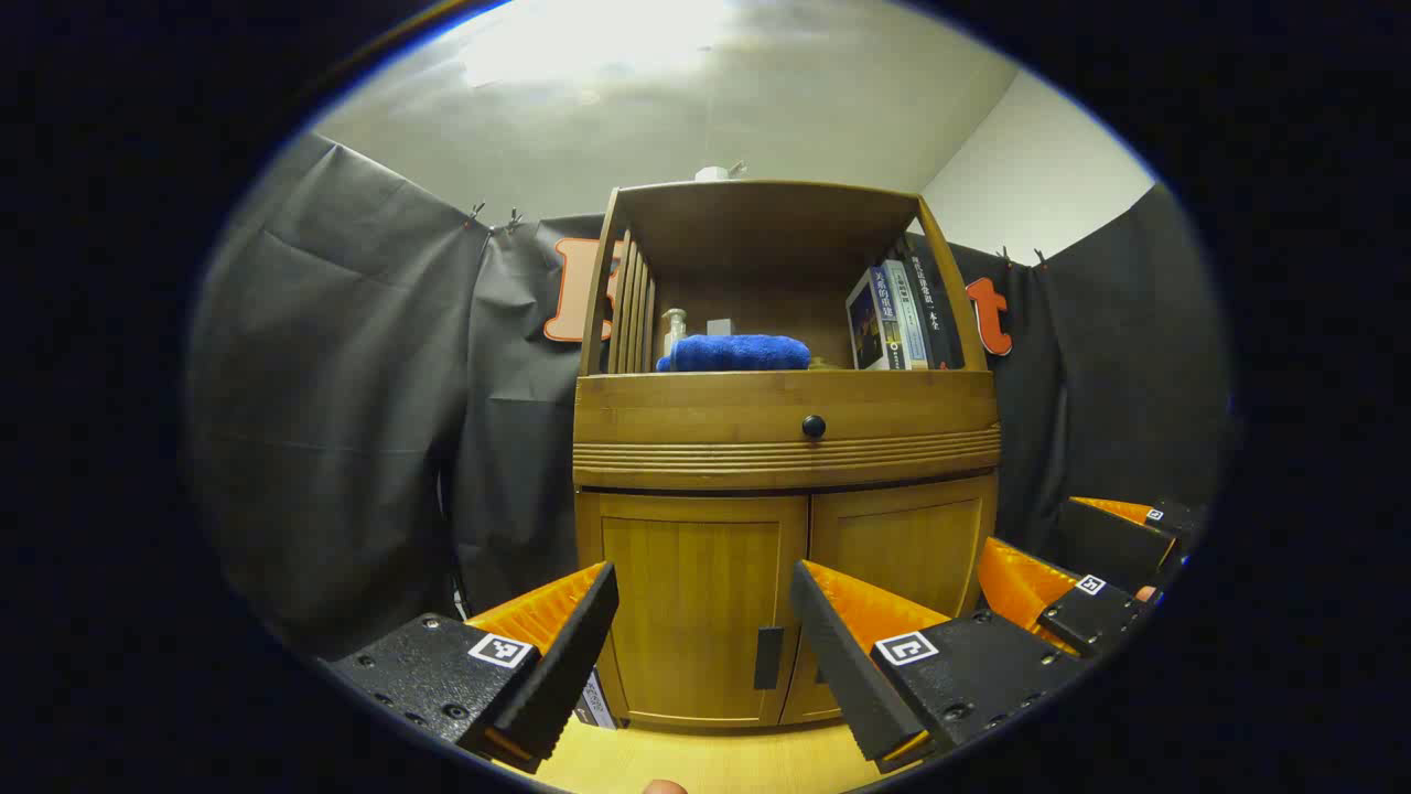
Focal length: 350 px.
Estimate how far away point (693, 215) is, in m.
0.615
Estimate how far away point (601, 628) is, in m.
0.108
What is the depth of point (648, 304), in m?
0.822
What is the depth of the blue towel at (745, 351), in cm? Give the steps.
Physical span ≈ 17.2 cm
Edge pixels: (669, 353), (809, 351)
Apparent span = √((809 − 669)² + (353 − 351)²) = 140 px
Distance from the camera = focal length × physical span / apparent span = 350 × 17.2 / 140 = 43.0 cm
